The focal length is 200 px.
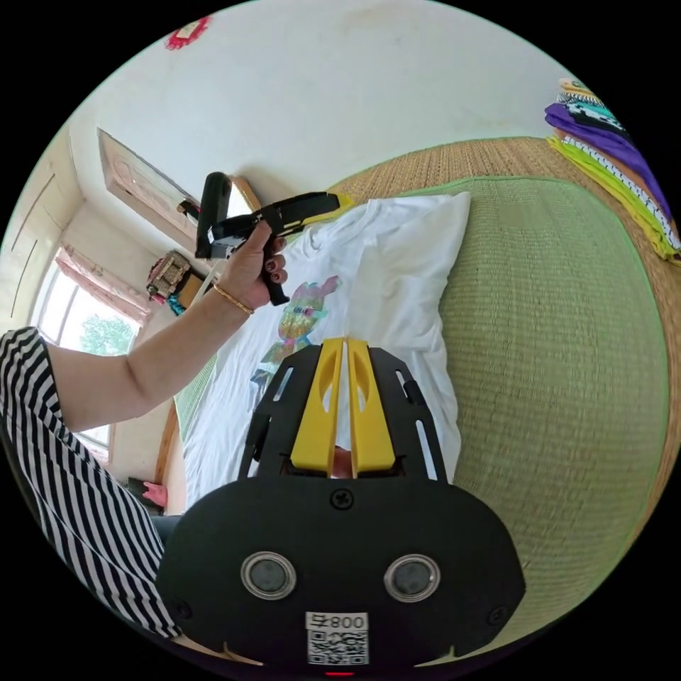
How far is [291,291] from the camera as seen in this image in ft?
1.23

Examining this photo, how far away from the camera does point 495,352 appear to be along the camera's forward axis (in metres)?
0.13

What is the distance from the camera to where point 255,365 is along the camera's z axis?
1.096 ft

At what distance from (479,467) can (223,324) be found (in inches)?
10.88

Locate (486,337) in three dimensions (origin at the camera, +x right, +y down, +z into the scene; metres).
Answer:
(0.122, -0.006, 0.138)

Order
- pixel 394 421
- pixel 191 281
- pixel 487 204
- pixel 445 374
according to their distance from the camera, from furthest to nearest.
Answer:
pixel 191 281
pixel 487 204
pixel 445 374
pixel 394 421

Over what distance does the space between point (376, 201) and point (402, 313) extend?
11.01 inches

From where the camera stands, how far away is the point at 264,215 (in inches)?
6.87

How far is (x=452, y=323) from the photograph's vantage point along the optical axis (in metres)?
0.16

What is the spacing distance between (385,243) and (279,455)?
29.6 centimetres

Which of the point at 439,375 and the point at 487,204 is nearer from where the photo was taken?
the point at 439,375

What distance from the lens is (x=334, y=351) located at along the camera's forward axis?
10.7 cm

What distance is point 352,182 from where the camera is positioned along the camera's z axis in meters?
0.48

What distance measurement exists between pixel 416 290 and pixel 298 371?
165mm

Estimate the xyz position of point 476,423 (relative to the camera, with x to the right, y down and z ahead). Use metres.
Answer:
(0.100, 0.057, 0.119)

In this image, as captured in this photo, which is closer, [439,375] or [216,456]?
[439,375]

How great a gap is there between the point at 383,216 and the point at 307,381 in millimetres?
342

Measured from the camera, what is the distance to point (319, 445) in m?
0.06

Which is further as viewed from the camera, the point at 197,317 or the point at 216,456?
the point at 216,456

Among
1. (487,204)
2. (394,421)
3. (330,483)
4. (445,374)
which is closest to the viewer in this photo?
(330,483)

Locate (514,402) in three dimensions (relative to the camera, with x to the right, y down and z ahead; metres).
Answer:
(0.126, 0.041, 0.106)

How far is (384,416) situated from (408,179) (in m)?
0.47

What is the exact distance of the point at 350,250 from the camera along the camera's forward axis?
1.030 feet
